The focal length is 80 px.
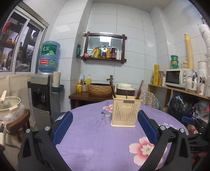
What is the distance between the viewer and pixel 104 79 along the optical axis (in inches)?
53.90

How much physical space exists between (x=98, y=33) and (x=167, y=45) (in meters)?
1.295

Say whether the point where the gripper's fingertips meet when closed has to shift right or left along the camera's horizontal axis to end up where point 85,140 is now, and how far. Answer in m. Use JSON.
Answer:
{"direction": "left", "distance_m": 0.078}

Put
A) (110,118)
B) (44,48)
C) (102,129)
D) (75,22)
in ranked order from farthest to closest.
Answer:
1. (75,22)
2. (44,48)
3. (110,118)
4. (102,129)

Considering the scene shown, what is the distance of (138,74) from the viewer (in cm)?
137.1

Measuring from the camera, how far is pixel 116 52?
4.030 feet

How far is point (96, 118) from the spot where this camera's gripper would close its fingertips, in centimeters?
35.1

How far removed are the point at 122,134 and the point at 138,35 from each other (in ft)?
5.514

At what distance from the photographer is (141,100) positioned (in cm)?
34.8

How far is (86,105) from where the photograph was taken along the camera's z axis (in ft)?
2.116

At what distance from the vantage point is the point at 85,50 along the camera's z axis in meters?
1.266

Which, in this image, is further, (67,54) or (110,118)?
(67,54)

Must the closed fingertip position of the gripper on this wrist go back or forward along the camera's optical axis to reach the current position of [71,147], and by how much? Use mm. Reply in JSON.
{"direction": "forward", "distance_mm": 79}

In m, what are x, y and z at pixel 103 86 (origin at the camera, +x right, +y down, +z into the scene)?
(-0.015, -0.024, 0.954)

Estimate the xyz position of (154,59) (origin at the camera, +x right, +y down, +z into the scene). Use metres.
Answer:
(1.006, -0.575, 1.337)

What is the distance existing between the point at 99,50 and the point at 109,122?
115.0 cm

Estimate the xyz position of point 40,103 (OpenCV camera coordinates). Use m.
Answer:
(-0.788, 0.184, 0.728)

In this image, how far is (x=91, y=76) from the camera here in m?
1.355

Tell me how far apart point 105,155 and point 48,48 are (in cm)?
104.2

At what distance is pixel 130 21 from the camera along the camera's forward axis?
3.974 ft

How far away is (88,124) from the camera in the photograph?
38.1 centimetres

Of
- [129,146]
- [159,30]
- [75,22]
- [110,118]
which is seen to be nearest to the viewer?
[129,146]

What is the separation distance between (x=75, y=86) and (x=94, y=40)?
0.879 m

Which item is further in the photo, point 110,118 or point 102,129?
point 110,118

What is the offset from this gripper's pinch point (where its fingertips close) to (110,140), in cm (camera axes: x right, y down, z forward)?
(2.1, 17.5, 14.3)

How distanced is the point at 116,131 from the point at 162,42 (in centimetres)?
165.1

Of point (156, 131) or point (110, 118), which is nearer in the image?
point (156, 131)
